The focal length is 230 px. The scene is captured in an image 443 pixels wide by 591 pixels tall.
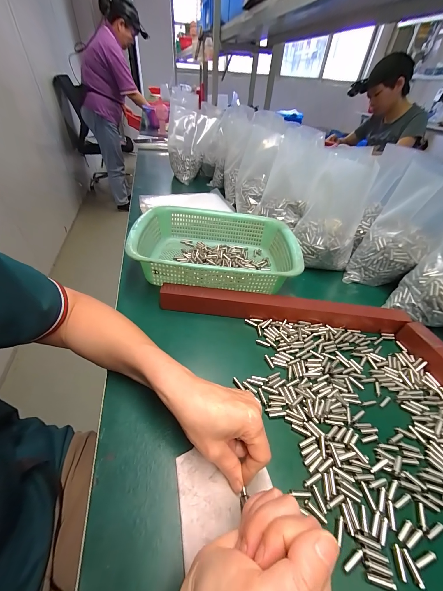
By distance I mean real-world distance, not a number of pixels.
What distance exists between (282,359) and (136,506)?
8.87 inches

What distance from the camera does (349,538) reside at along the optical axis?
8.01 inches

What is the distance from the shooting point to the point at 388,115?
1151 mm

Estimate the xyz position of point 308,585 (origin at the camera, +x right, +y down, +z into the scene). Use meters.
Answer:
(0.041, 0.135, 0.109)

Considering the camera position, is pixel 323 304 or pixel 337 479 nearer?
pixel 337 479

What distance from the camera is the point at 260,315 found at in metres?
0.384

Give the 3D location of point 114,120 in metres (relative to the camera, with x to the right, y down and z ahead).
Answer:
(-0.798, -1.309, 1.749)

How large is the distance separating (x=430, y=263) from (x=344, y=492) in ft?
1.244

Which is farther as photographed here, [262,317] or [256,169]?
[256,169]

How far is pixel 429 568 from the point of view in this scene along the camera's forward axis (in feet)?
0.632

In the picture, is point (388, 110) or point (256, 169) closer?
point (256, 169)

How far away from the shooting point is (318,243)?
46.1cm

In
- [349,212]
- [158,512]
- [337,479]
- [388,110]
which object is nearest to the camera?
[158,512]

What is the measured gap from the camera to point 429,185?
37.2 centimetres

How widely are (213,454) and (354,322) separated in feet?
1.016

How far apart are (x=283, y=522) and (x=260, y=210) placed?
53.0 cm

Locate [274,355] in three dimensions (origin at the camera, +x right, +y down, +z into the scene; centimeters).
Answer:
(7.7, 8.6, 33.6)

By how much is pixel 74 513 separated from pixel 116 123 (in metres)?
2.198

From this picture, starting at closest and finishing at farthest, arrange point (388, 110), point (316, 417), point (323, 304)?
point (316, 417)
point (323, 304)
point (388, 110)

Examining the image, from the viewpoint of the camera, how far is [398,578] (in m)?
0.188

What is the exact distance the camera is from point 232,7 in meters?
0.909

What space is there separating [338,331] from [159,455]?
0.308 metres

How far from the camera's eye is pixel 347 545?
200 millimetres
